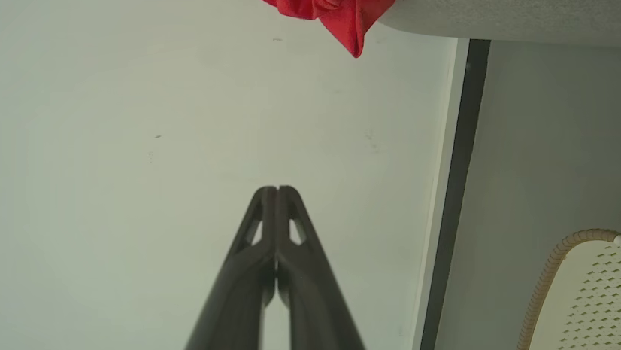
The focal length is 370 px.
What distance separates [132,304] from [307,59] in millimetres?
606

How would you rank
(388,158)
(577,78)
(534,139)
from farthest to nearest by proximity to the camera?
(388,158) > (534,139) > (577,78)

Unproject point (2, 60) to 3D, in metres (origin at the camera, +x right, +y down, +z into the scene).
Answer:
(-0.466, -0.174, 0.518)

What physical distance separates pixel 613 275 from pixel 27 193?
0.851 meters

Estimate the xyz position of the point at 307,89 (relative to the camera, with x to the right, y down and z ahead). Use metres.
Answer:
(-0.006, -0.142, 0.611)

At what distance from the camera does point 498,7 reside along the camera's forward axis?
0.787 ft

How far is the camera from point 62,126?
0.572 m

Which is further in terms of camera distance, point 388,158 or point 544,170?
point 388,158

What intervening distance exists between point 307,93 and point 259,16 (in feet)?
0.457

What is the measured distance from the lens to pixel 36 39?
0.516 metres

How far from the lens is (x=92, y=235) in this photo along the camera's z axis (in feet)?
2.158

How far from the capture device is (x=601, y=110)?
46.7 centimetres

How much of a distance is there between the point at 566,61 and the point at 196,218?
25.19 inches

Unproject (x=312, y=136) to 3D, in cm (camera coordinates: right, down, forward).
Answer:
(0.3, -6.8, 64.7)

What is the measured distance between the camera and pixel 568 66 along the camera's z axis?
1.670ft

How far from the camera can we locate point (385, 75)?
622 millimetres

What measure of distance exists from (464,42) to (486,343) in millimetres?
560

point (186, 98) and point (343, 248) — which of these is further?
point (343, 248)

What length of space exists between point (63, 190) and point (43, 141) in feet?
0.297

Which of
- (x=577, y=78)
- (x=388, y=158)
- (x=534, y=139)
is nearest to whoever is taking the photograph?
(x=577, y=78)

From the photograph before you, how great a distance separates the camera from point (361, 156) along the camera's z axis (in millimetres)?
675

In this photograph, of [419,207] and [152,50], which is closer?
[152,50]

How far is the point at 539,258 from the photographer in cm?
57.6
